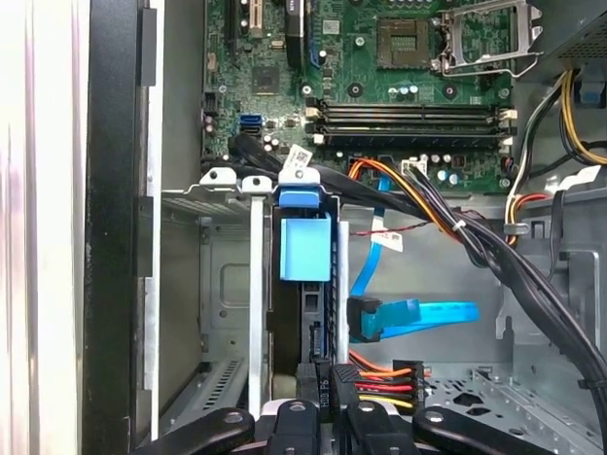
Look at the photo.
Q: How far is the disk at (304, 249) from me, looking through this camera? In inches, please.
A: 6.4
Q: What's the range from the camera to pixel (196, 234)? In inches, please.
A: 11.9
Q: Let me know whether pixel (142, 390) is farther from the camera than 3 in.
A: Yes
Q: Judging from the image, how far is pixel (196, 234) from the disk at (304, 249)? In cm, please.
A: 16.3
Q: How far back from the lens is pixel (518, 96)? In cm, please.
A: 31.8
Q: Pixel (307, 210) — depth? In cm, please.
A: 16.6
